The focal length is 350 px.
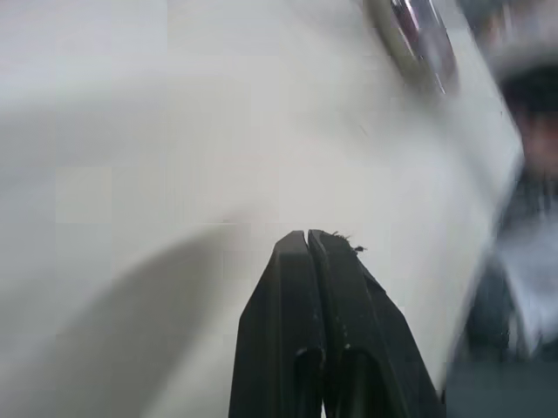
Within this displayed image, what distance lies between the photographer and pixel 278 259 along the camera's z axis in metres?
0.08

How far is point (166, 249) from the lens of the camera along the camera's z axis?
0.11m

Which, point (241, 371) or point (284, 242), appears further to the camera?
point (284, 242)

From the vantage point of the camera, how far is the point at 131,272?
0.342ft

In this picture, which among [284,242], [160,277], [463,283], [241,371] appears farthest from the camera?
[463,283]

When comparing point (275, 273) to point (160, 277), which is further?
point (160, 277)

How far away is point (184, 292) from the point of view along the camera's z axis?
0.11 metres

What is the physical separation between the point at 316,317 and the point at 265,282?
1.5 cm

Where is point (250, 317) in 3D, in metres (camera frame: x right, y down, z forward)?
(-0.005, 0.020, 0.066)

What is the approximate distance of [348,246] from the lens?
0.269 ft

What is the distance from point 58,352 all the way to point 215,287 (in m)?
0.05

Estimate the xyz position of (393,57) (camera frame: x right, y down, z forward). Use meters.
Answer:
(0.102, -0.138, 0.309)

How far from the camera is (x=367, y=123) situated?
24.0 cm

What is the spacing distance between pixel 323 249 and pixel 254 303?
0.84 inches

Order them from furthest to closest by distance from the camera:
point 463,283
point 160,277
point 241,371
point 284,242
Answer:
1. point 463,283
2. point 160,277
3. point 284,242
4. point 241,371

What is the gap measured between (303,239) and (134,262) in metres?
0.05

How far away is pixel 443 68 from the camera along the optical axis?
0.36 meters

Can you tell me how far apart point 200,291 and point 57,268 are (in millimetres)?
43

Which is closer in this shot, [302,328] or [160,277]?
[302,328]

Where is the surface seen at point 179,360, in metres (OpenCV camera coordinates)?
(-0.031, 0.046, 0.106)

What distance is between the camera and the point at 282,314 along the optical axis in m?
0.06

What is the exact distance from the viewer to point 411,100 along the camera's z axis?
0.31 m
